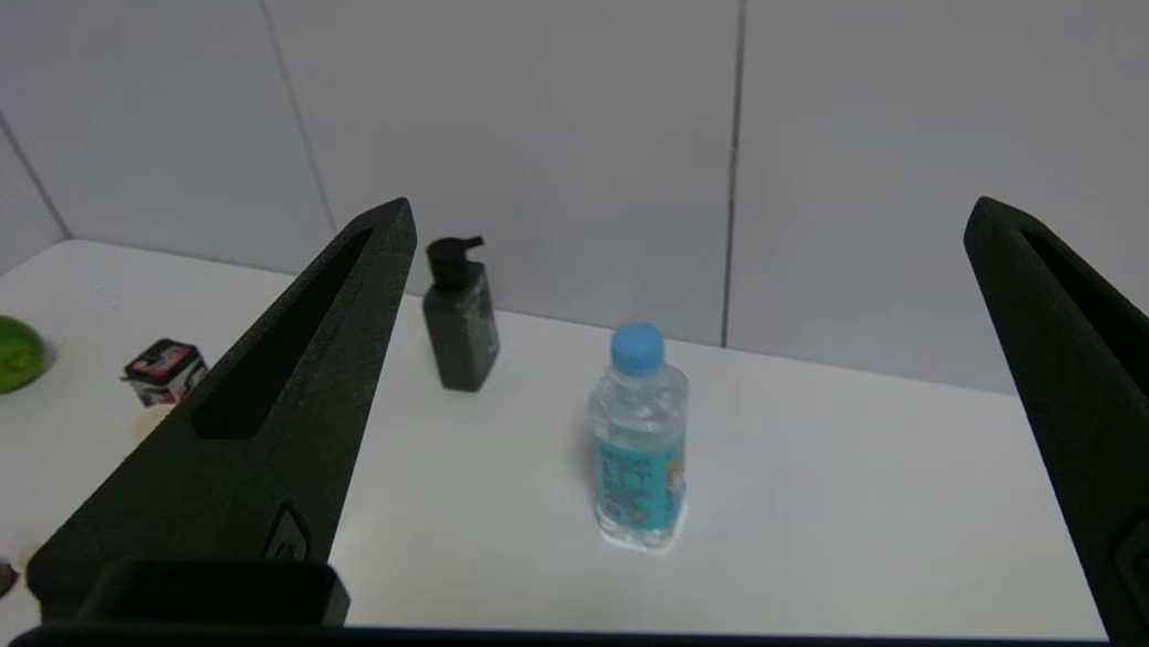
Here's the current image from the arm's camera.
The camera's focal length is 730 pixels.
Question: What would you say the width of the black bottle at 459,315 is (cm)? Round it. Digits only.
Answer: 6

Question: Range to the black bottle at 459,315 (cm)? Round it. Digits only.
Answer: 60

